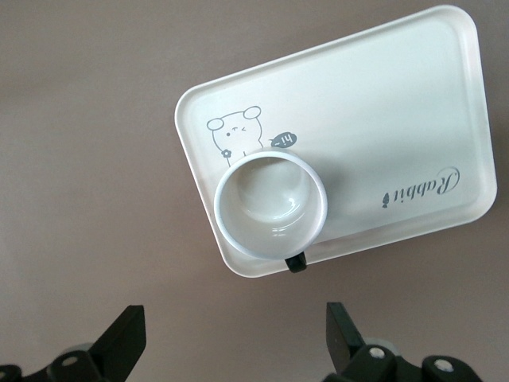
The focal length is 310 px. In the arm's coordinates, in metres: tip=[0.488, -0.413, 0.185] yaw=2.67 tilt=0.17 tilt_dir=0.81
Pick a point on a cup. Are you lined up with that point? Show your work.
Cup: pixel (271, 198)
Going straight down, the gripper lands at: (255, 208)
Offset right in the image ~ 0.018 m
Offset up in the image ~ 0.010 m
Image right, in the arm's axes = (cos(yaw), sin(yaw)) = (cos(2.67), sin(2.67)) = (-0.891, 0.454)
Image up, in the arm's axes = (-sin(yaw), cos(yaw)) = (-0.454, -0.891)
Move = offset right * image right + offset up * image up = 0.018 * (-0.891, 0.454) + 0.010 * (-0.454, -0.891) = (-0.021, -0.001) m
Goal = tip + move = (0.488, -0.413) + (-0.021, -0.001) = (0.467, -0.414) m
Length of the move = sqrt((-0.021)**2 + (-0.001)**2) = 0.021 m
Lined up (within 0.02 m)? 0.021 >= 0.02, so no
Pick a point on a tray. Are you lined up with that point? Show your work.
Tray: pixel (380, 105)
Going straight down, the gripper lands at: (255, 208)
Offset right in the image ~ 0.132 m
Offset up in the image ~ 0.107 m
Image right, in the arm's axes = (cos(yaw), sin(yaw)) = (cos(2.67), sin(2.67)) = (-0.891, 0.454)
Image up, in the arm's axes = (-sin(yaw), cos(yaw)) = (-0.454, -0.891)
Move = offset right * image right + offset up * image up = 0.132 * (-0.891, 0.454) + 0.107 * (-0.454, -0.891) = (-0.166, -0.035) m
Goal = tip + move = (0.488, -0.413) + (-0.166, -0.035) = (0.322, -0.448) m
Length of the move = sqrt((-0.166)**2 + (-0.035)**2) = 0.170 m
Lined up (within 0.02 m)? 0.170 >= 0.02, so no
